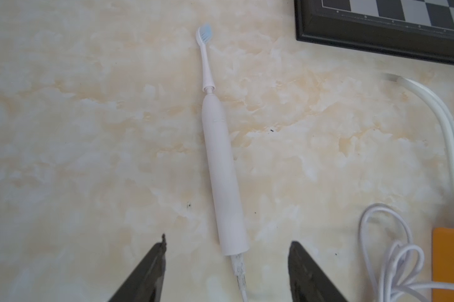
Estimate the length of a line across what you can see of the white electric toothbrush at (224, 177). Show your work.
Real size: about 2.3 cm
Edges: (210, 180), (236, 175)
Size in the image = sqrt((236 - 210)^2 + (180 - 175)^2) = 26 px
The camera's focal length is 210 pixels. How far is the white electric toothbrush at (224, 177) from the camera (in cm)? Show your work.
Distance = focal length * real size / size in the image = 210 * 2.3 / 26 = 18.6 cm
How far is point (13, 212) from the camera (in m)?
0.173
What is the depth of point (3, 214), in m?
0.172
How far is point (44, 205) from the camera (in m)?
0.177
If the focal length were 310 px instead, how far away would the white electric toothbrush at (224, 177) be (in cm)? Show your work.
Distance = focal length * real size / size in the image = 310 * 2.3 / 26 = 27.4 cm
